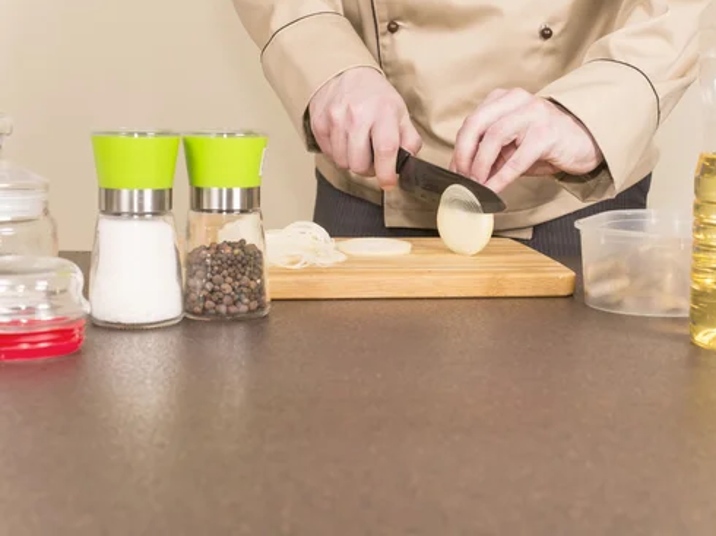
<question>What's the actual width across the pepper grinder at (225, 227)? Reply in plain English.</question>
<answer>About 0.06 m, judging by the image.</answer>
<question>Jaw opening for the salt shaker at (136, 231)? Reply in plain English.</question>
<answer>0.06 m, roughly.</answer>
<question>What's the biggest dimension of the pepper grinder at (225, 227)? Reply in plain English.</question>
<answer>Estimated 0.14 m.</answer>
